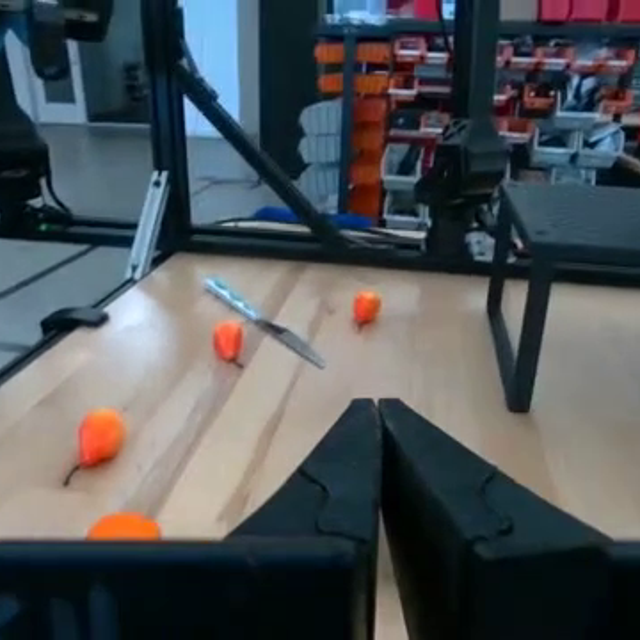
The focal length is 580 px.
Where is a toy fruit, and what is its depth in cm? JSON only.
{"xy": [123, 525], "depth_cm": 29.1}
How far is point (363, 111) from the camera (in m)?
2.478
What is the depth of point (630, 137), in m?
2.030
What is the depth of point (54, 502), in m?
0.344
